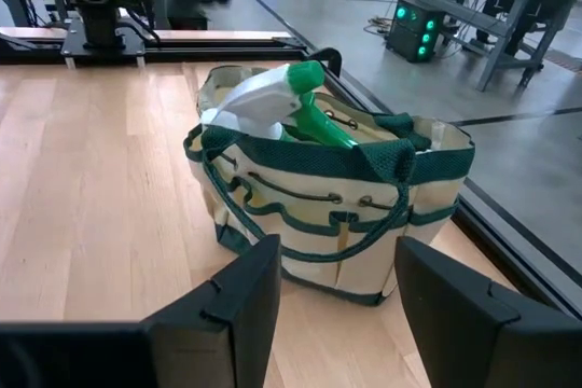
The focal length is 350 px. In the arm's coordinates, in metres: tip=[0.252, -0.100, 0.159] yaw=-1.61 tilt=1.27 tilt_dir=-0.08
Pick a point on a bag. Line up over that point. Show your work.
Bag: pixel (341, 198)
Where the gripper would land: below the picture
Offset right in the picture ≈ 0.018 m
Offset up in the picture ≈ 0.115 m
Picture right, in the arm's axes = (cos(yaw), sin(yaw)) = (cos(-1.61), sin(-1.61)) = (-0.039, -0.999)
Picture up, in the arm's axes = (-sin(yaw), cos(yaw)) = (0.999, -0.039)
Move = offset right × picture right + offset up × picture up = 0.018 × (-0.039, -0.999) + 0.115 × (0.999, -0.039) = (0.114, -0.022) m
New position = tip + move = (0.252, -0.100) + (0.114, -0.022) = (0.366, -0.122) m
Distance to move = √(0.114² + (-0.022)²) = 0.116 m
Lined up before the move (within 0.02 m)? 0.116 ≥ 0.02, so no
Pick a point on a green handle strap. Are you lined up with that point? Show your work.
Green handle strap: pixel (389, 156)
Where the gripper would land: below the picture
Offset right in the picture ≈ 0.043 m
Offset up in the picture ≈ 0.114 m
Picture right, in the arm's axes = (cos(yaw), sin(yaw)) = (cos(-1.61), sin(-1.61)) = (-0.039, -0.999)
Picture up, in the arm's axes = (-sin(yaw), cos(yaw)) = (0.999, -0.039)
Move = offset right × picture right + offset up × picture up = 0.043 × (-0.039, -0.999) + 0.114 × (0.999, -0.039) = (0.112, -0.047) m
New position = tip + move = (0.252, -0.100) + (0.112, -0.047) = (0.364, -0.147) m
Distance to move = √(0.112² + (-0.047)²) = 0.121 m
Lined up (within 0.02 m)? 0.121 ≥ 0.02, so no
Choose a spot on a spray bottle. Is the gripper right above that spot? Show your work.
Spray bottle: pixel (269, 100)
Where the gripper would land: below the picture
Offset right in the picture ≈ -0.036 m
Offset up in the picture ≈ 0.145 m
Picture right, in the arm's axes = (cos(yaw), sin(yaw)) = (cos(-1.61), sin(-1.61)) = (-0.039, -0.999)
Picture up, in the arm's axes = (-sin(yaw), cos(yaw)) = (0.999, -0.039)
Move = offset right × picture right + offset up × picture up = -0.036 × (-0.039, -0.999) + 0.145 × (0.999, -0.039) = (0.146, 0.030) m
New position = tip + move = (0.252, -0.100) + (0.146, 0.030) = (0.398, -0.070) m
Distance to move = √(0.146² + 0.030²) = 0.149 m
Lined up (within 0.02 m)? 0.149 ≥ 0.02, so no
